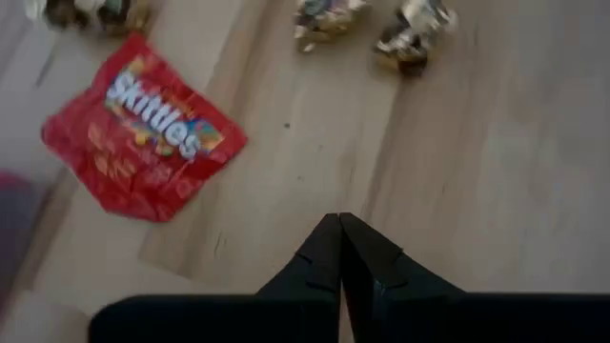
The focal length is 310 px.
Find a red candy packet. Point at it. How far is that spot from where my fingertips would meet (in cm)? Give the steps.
Where the fingertips would meet: pixel (335, 228), depth ~ 11.0 cm
Red candy packet: pixel (143, 138), depth ~ 14.2 cm
Ahead = object depth - fingertip depth = 14.2 - 11.0 = 3.2 cm
Right of the fingertips ~ -8.6 cm
Down from the fingertips ~ -3.5 cm
Distance = sqrt(ahead**2 + right**2 + down**2) = sqrt(3.2**2 + (-8.6)**2 + (-3.5)**2) = 9.8 cm
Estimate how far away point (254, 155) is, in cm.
14.9
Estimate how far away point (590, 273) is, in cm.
12.9
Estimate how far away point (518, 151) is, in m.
0.141
